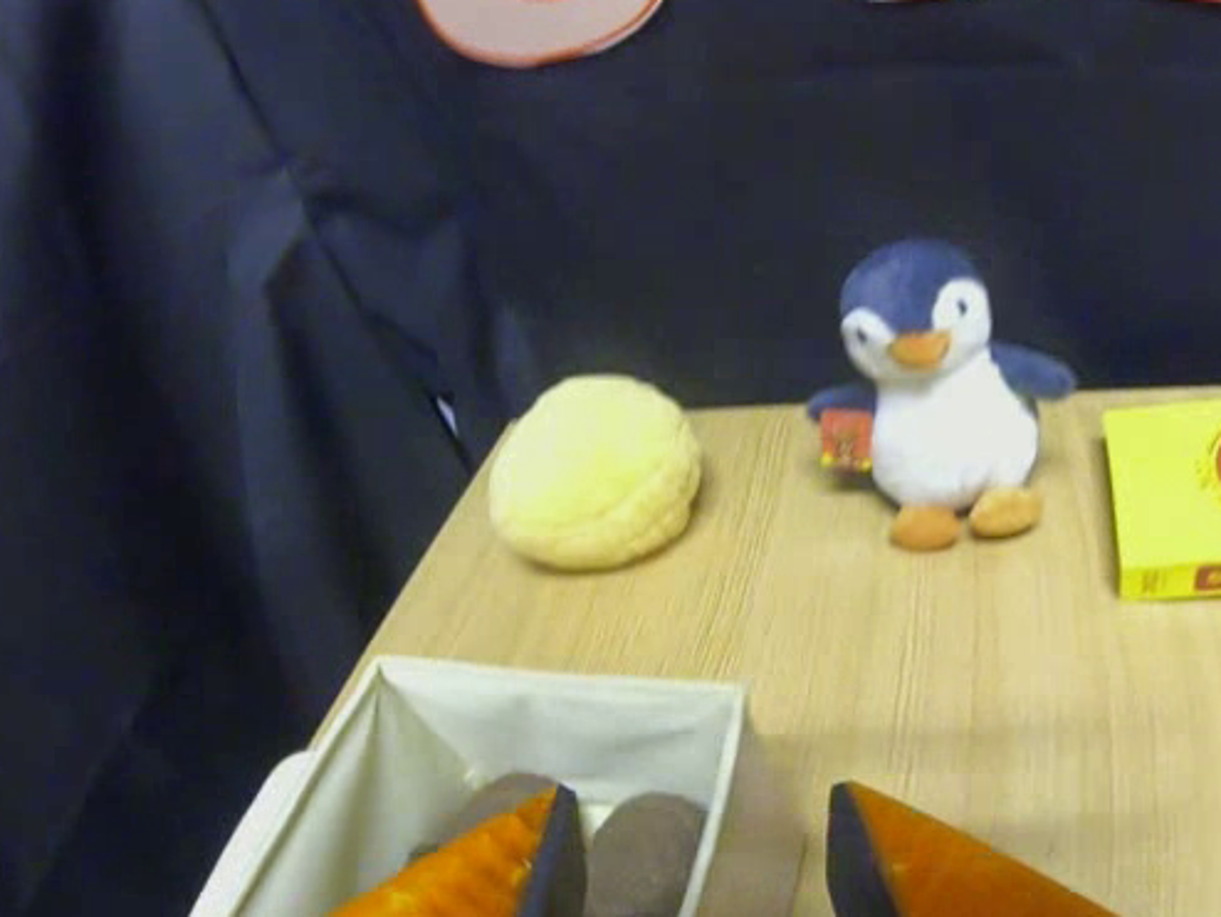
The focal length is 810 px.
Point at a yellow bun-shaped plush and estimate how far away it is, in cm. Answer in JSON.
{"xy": [591, 470], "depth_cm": 57.7}
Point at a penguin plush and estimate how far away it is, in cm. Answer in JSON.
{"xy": [955, 391], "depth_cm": 52.3}
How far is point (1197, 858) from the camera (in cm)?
32.8
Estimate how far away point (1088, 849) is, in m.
0.36
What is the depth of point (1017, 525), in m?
0.54
